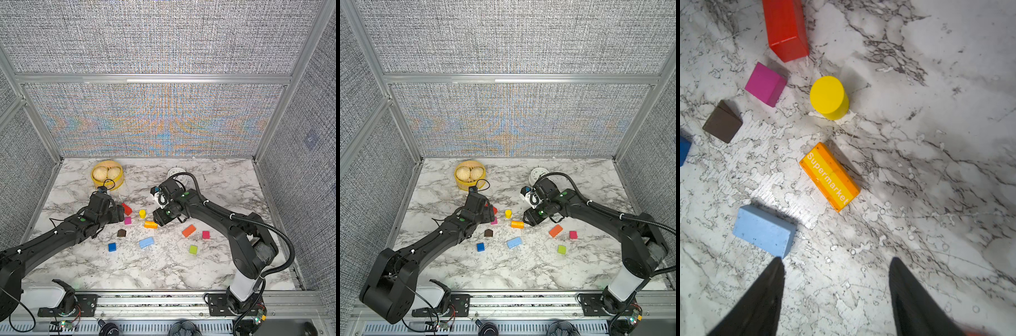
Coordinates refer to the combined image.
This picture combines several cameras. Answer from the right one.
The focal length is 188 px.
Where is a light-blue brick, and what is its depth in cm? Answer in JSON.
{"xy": [764, 230], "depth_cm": 18.7}
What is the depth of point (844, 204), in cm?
17.0
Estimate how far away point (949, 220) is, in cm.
16.5
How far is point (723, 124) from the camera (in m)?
0.201
